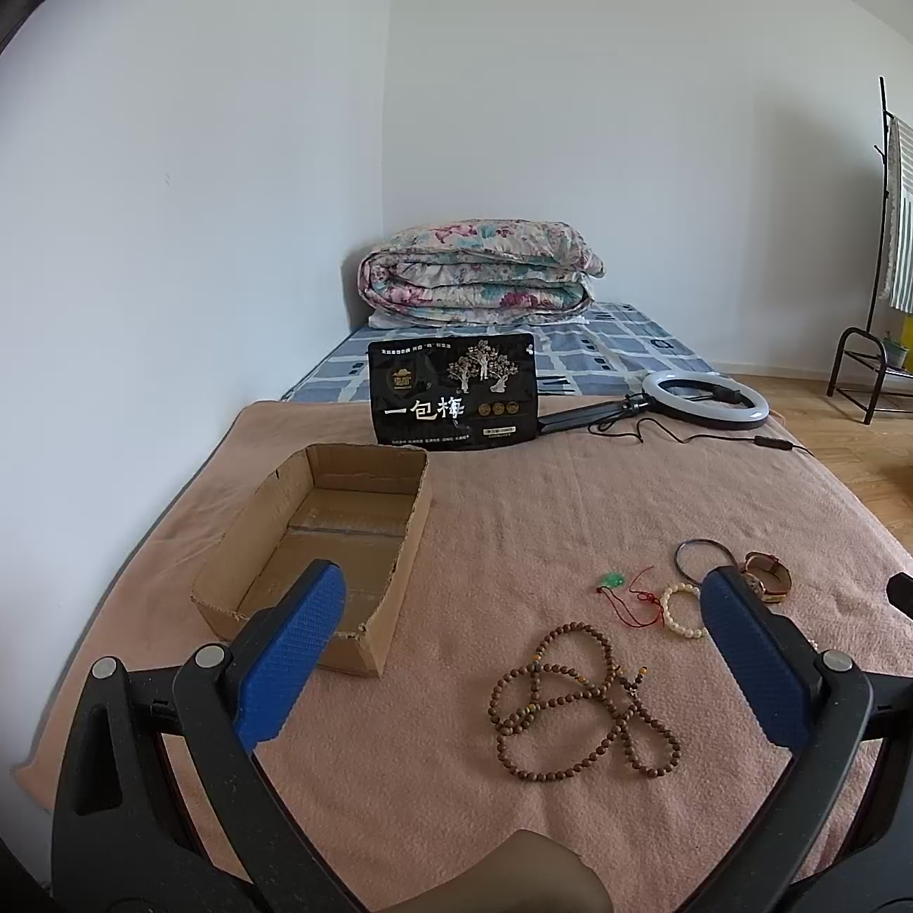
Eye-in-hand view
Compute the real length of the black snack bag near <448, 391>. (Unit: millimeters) Approx. 233 millimeters
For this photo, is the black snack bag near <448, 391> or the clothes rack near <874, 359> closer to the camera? The black snack bag
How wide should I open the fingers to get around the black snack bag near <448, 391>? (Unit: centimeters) Approx. 15.7 centimeters
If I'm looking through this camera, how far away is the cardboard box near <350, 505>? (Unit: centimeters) Approx. 47.1 centimeters
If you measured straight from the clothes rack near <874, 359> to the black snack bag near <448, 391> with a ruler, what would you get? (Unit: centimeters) Approx. 206.3 centimeters
